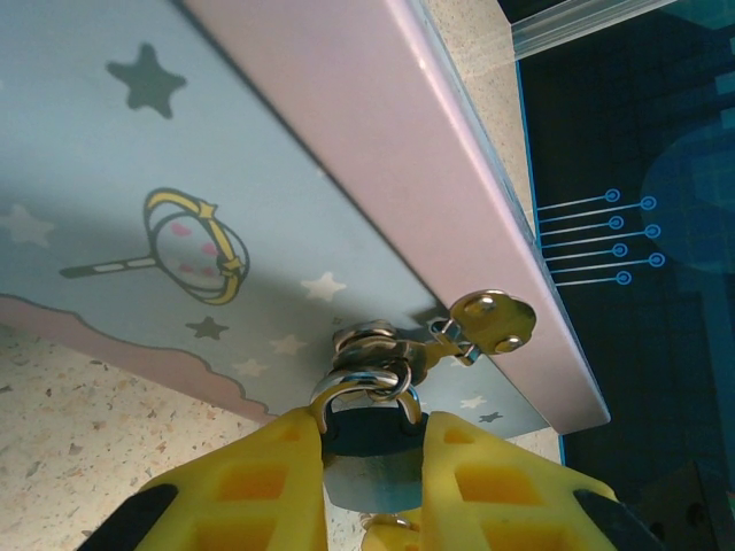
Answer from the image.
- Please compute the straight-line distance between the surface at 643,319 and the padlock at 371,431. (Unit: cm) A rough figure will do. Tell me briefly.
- Looks like 59 centimetres.
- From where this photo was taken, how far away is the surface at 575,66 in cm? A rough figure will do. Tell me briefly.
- 63 centimetres from the camera.
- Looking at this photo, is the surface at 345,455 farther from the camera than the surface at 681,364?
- No.
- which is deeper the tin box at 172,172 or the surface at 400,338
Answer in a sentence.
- The surface at 400,338 is farther.
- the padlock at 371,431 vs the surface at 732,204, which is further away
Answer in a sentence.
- The surface at 732,204 is further.
